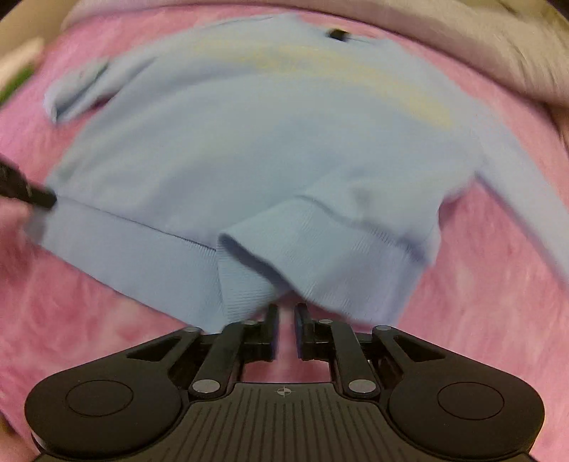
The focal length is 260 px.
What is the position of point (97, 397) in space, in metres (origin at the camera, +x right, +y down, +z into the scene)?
(-0.046, 0.037, 0.049)

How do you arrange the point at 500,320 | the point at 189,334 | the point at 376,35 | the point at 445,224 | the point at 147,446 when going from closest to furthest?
the point at 147,446, the point at 189,334, the point at 500,320, the point at 445,224, the point at 376,35

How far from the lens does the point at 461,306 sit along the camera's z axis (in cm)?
13.9

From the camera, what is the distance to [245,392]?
0.198 ft

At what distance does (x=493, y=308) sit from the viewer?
13.1cm

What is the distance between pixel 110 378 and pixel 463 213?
0.22 metres

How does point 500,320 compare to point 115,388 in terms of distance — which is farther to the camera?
point 500,320

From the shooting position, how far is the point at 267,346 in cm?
9.4

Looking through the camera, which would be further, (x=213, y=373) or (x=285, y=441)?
(x=213, y=373)

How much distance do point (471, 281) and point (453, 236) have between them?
3.5 centimetres

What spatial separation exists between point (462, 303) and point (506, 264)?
0.171 feet

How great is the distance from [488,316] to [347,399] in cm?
14.1

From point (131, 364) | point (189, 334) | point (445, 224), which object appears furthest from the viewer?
point (445, 224)

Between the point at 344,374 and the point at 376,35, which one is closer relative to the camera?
the point at 344,374

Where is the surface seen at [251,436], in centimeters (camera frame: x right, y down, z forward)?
(-0.5, 3.7, 4.5)

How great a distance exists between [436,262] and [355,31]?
1.245ft

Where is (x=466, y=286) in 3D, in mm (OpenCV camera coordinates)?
(123, 21, 143)

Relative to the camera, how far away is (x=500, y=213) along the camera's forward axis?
6.12 inches

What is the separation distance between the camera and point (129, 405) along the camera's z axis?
0.05 meters

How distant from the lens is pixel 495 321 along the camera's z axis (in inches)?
5.03

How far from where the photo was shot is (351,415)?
5.1cm

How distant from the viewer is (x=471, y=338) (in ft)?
0.42
